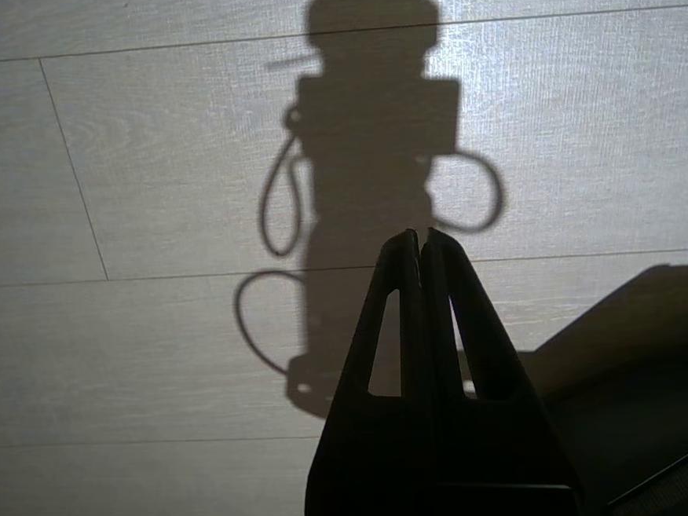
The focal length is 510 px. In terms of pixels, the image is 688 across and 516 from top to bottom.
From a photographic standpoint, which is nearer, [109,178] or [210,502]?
[109,178]

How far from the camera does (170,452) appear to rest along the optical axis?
58.0 cm

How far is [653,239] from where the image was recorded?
1.431 ft

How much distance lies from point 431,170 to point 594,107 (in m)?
0.140

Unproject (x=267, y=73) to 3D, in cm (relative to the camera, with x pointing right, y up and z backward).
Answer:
(-6.1, 14.7, -41.3)

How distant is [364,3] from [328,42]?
39 millimetres

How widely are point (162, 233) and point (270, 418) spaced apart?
8.82 inches

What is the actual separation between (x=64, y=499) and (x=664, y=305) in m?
0.705

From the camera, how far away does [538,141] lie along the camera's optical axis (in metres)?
0.415

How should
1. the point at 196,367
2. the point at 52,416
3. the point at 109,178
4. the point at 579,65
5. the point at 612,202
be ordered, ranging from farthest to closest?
the point at 52,416 > the point at 196,367 > the point at 109,178 > the point at 612,202 > the point at 579,65

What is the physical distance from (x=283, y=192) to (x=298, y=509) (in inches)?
15.28

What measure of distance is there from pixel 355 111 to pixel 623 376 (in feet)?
1.175

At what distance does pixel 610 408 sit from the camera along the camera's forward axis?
438 mm

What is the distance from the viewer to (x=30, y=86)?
1.424 ft

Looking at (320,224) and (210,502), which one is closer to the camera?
(320,224)

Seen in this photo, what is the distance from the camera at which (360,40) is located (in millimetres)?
398

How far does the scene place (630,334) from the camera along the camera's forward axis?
1.549 ft

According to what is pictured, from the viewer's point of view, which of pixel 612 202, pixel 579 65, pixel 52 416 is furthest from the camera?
pixel 52 416

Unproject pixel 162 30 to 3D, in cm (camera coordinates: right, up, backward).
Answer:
(-14.1, 17.8, -40.8)

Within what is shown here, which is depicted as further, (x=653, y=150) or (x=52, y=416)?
(x=52, y=416)

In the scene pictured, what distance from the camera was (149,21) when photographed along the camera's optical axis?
0.406 meters

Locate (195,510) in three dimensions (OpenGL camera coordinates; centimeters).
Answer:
(-17.8, -30.5, -61.6)

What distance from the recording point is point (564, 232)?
44.1 centimetres
